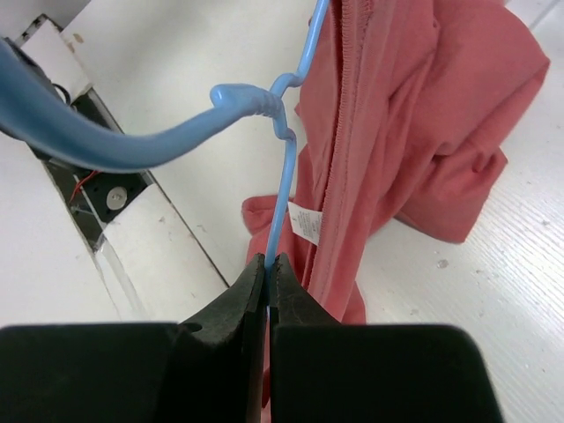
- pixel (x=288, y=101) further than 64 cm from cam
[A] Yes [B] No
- B
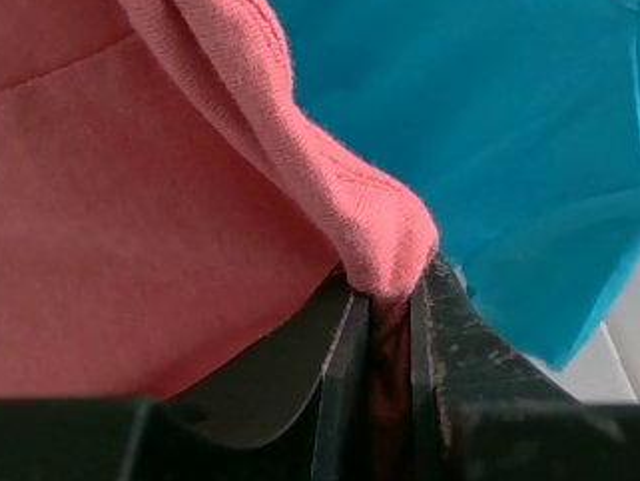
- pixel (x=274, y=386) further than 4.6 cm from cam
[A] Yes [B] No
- A
